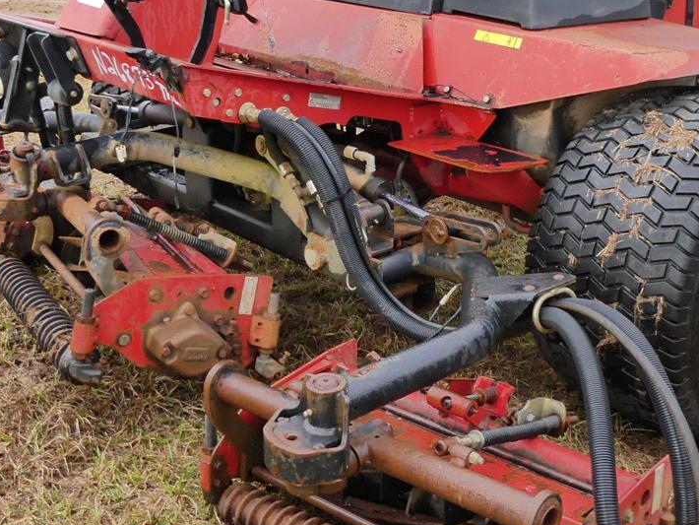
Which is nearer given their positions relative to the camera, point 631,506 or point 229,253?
point 631,506

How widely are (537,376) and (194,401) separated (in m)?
0.95

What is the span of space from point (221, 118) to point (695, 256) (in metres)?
1.22

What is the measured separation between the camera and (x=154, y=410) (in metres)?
3.05

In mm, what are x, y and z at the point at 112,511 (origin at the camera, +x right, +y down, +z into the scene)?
(-527, 553, 2638)

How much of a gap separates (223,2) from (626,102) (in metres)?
1.14

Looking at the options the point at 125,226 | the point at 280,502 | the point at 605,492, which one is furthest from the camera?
the point at 125,226

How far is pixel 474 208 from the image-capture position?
4467 millimetres

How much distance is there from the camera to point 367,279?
105 inches

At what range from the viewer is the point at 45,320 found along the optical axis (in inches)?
117

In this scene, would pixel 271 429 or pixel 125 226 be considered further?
pixel 125 226

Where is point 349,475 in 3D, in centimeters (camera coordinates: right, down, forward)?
(0, 41, 223)

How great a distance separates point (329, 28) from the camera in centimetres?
329

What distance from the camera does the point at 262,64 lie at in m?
3.31

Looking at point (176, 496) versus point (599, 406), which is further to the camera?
point (176, 496)

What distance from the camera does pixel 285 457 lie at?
2045 millimetres

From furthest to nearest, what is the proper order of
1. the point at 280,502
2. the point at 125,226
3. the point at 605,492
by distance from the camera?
1. the point at 125,226
2. the point at 280,502
3. the point at 605,492

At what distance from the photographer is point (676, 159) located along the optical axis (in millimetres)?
2636

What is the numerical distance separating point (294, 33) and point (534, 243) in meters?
1.07

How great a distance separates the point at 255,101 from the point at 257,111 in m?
0.10

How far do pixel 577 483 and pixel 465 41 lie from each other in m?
1.26

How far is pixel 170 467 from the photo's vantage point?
2789 millimetres

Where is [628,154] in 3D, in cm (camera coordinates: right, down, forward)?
(68, -26, 270)
